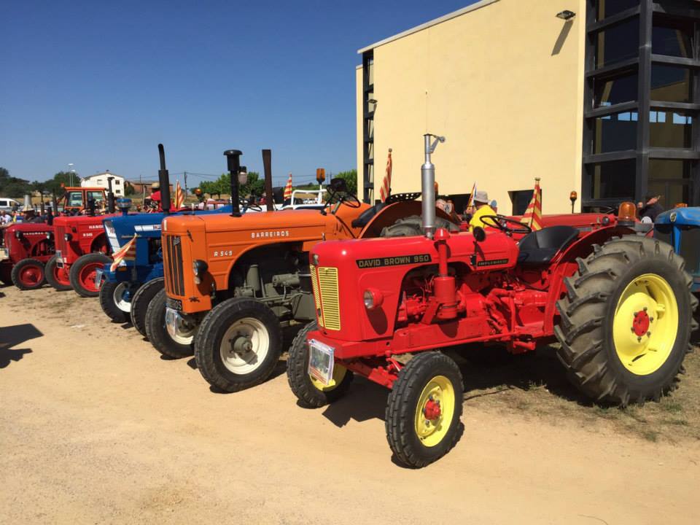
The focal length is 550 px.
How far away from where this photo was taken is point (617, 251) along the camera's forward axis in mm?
3857

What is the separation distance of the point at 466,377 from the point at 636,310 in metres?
1.48

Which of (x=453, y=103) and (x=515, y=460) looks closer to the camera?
(x=515, y=460)

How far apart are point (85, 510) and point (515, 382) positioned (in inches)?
129

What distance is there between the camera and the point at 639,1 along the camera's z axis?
38.2 ft

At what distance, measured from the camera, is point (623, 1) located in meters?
12.1

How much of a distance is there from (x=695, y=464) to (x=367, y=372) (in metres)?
1.94

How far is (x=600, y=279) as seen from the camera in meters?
3.73

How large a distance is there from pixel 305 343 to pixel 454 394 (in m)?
1.14

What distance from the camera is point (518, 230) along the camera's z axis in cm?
451

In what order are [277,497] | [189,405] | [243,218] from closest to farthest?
[277,497], [189,405], [243,218]

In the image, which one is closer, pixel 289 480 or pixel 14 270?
pixel 289 480

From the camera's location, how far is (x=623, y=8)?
12.1 m

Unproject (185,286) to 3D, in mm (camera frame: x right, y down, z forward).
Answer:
(-1491, 222, 5031)

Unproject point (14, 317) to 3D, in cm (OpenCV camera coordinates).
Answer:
(-504, 83, 834)

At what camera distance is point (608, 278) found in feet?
12.2

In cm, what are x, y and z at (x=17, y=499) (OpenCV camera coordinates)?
(-179, 127, 297)

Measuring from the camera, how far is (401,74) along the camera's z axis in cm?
1855

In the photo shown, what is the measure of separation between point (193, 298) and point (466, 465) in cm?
290

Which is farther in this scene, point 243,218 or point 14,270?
point 14,270

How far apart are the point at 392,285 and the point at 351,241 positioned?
0.38m

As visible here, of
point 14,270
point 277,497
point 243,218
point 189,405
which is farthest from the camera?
point 14,270

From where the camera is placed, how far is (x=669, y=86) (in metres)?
12.1
